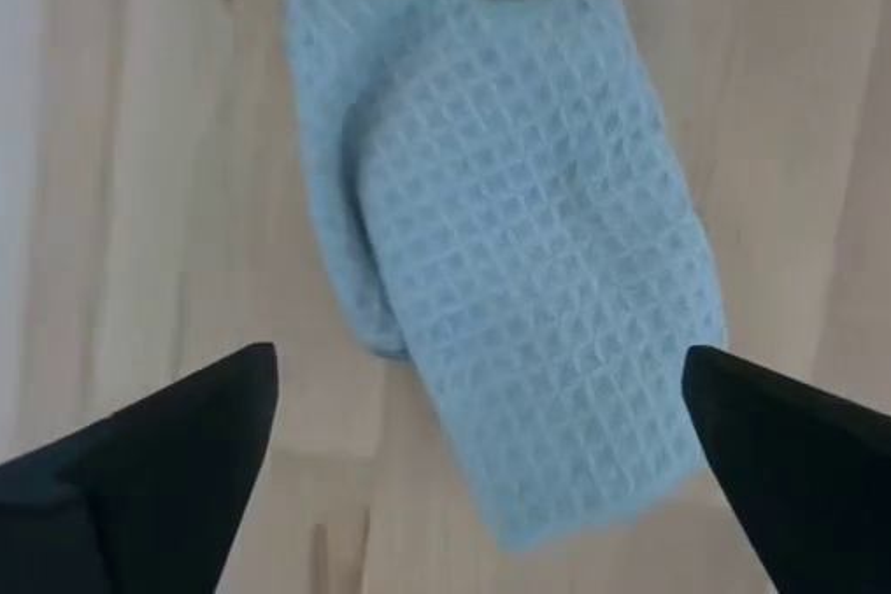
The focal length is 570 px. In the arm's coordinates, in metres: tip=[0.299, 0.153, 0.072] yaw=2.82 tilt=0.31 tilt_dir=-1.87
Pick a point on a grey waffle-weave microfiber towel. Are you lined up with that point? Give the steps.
Grey waffle-weave microfiber towel: at (516, 246)
Where the gripper would land: (476, 332)
Offset right in the picture ≈ 0.012 m
Offset up in the picture ≈ 0.026 m
Picture right, in the arm's axes = (cos(yaw), sin(yaw)) = (cos(2.82), sin(2.82)) = (-0.949, 0.316)
Picture up, in the arm's axes = (-sin(yaw), cos(yaw)) = (-0.316, -0.949)
Move = offset right * picture right + offset up * picture up = 0.012 * (-0.949, 0.316) + 0.026 * (-0.316, -0.949) = (-0.020, -0.021) m
New position = tip + move = (0.299, 0.153) + (-0.020, -0.021) = (0.279, 0.132) m
Distance to move = sqrt((-0.020)^2 + (-0.021)^2) = 0.029 m
Lined up (within 0.02 m)? 0.029 >= 0.02, so no
